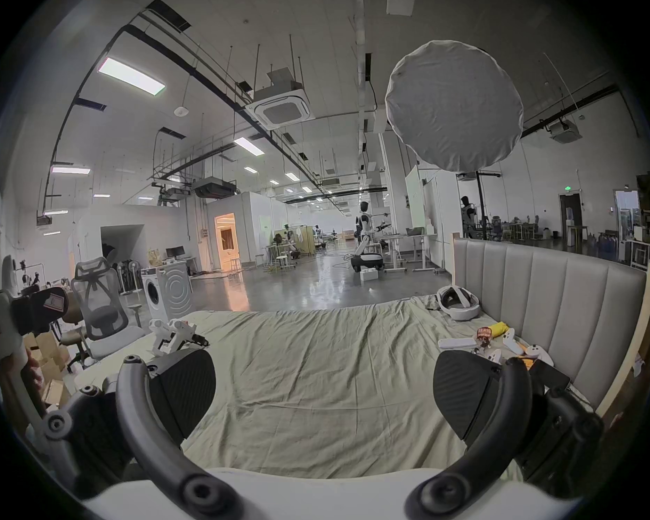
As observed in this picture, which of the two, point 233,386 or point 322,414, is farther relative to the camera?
point 233,386

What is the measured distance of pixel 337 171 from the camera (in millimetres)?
7758

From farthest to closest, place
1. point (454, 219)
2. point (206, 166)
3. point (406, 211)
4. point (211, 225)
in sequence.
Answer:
point (211, 225) > point (206, 166) > point (406, 211) > point (454, 219)

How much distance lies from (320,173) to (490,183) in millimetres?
7279

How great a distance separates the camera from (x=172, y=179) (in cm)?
567.0

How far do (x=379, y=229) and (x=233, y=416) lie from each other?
4151 millimetres

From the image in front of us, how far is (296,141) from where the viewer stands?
23.108ft

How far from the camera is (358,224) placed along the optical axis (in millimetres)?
4458

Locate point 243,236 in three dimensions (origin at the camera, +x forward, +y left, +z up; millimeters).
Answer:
(7288, 3167, 903)

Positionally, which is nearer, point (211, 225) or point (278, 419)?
point (278, 419)

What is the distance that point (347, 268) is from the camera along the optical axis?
202.23 inches

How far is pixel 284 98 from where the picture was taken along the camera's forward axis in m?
2.50

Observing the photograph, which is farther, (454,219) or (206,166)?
(206,166)

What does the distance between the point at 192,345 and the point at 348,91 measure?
263.50 inches

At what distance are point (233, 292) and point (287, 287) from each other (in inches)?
50.09

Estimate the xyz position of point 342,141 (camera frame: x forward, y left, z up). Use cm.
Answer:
(714.2, -72.3, 483.9)

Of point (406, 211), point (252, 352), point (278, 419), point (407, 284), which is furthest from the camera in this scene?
point (406, 211)

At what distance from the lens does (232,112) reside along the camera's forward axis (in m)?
4.45

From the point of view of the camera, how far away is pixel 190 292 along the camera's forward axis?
2553mm

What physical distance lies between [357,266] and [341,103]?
203.82 inches

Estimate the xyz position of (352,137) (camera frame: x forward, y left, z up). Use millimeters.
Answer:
(6924, -1101, 4922)

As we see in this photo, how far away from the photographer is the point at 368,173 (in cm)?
710.9

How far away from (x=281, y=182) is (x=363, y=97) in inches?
196.88
